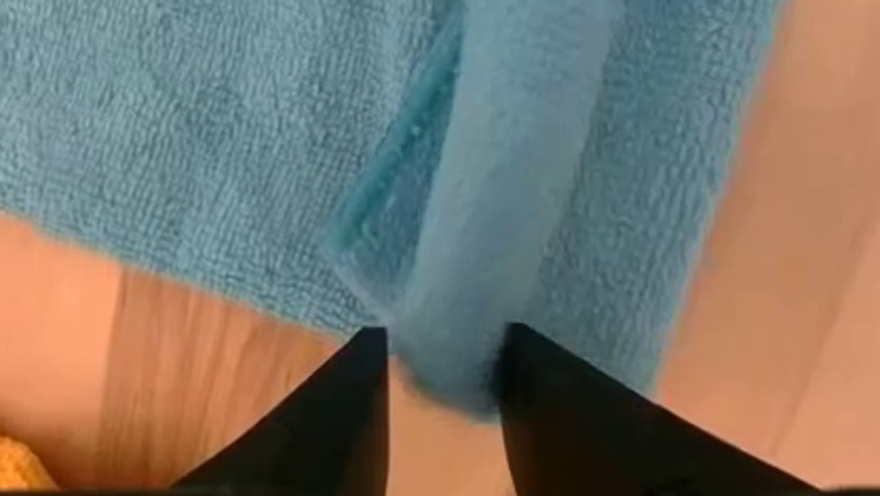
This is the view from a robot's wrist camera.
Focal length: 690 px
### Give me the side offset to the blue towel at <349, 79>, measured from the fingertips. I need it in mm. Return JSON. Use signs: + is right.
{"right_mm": -15}

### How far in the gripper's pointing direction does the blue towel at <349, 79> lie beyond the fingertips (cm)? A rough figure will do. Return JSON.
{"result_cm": 3}

